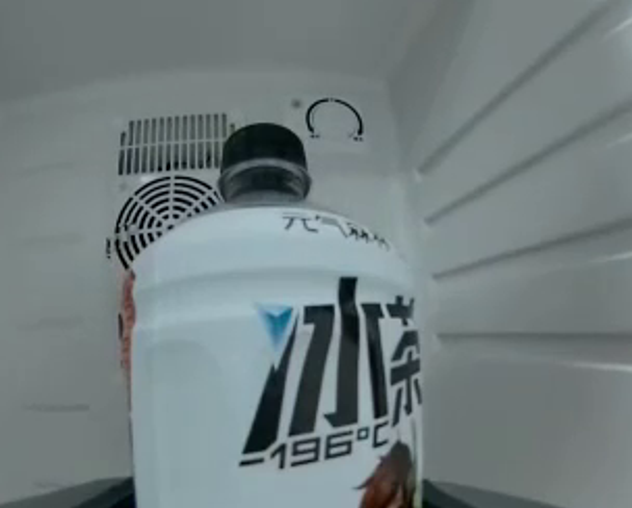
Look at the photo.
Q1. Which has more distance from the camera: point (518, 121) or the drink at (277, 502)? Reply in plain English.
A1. Point (518, 121), by depth.

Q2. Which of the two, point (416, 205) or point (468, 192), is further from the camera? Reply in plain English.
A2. Point (416, 205) is more distant.

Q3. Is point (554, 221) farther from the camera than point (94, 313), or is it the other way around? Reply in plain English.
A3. Probably point (94, 313).

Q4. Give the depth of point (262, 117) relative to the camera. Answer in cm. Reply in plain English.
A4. It's 22.8 centimeters away.

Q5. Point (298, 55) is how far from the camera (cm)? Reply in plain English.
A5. It's 22.5 centimeters away.

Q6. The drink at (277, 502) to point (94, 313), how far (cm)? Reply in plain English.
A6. About 18.4 centimeters, straight-line.

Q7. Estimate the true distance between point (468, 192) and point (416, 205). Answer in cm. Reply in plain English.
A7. Roughly 5.1 centimeters in a straight line.

